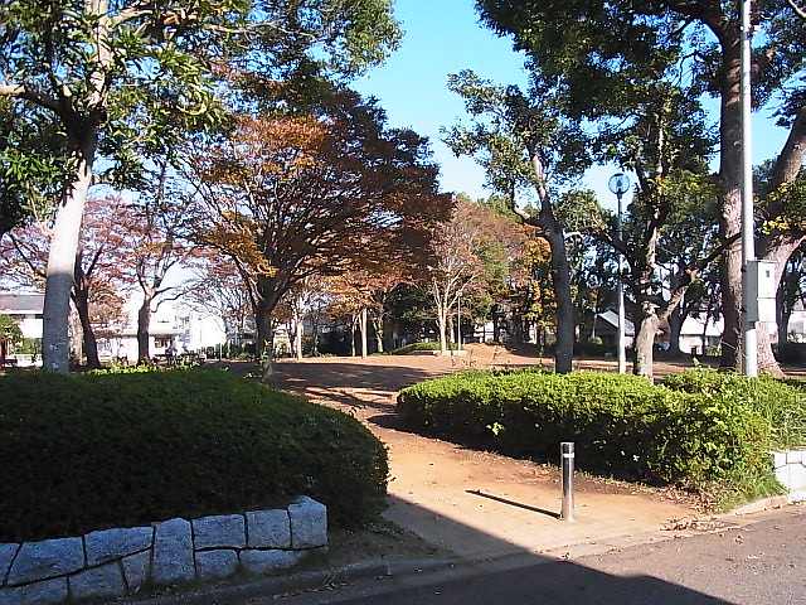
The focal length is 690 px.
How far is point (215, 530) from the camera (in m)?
4.910
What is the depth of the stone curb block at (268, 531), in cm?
509.0
